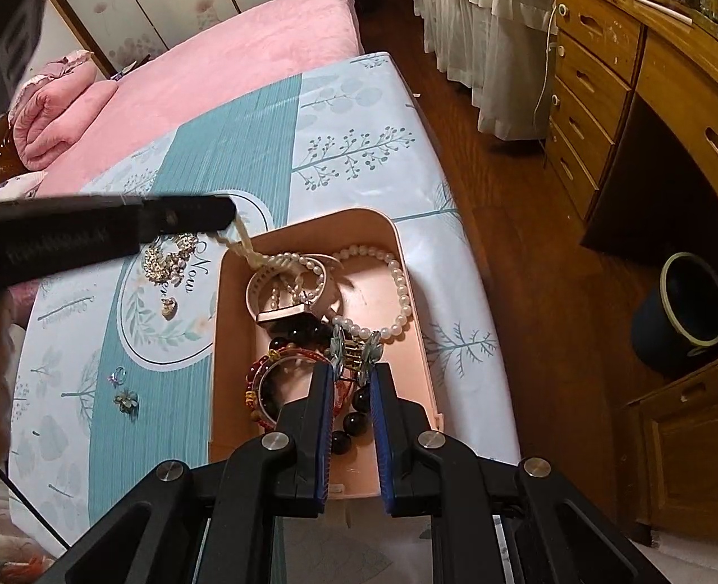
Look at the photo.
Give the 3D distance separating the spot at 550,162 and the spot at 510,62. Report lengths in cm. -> Just about 36.5 cm.
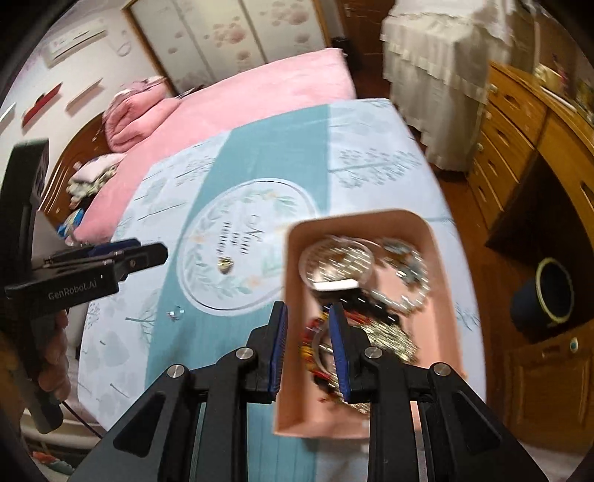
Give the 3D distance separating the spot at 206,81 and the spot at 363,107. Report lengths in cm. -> Just about 292.0 cm.
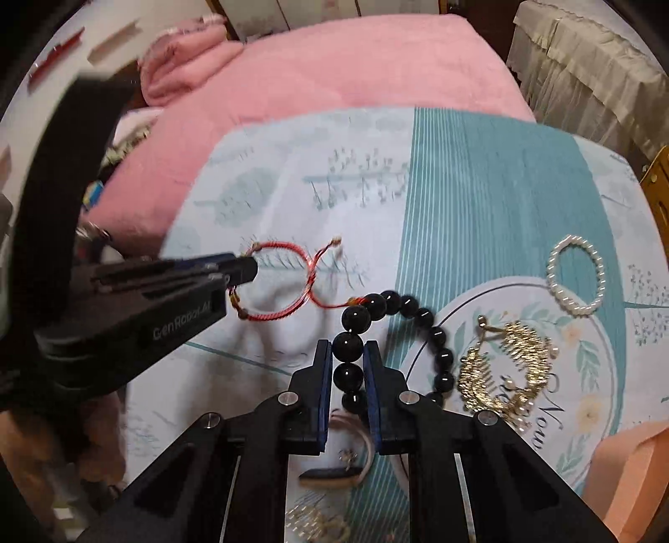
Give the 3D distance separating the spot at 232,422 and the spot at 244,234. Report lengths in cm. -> Just about 17.5 cm.
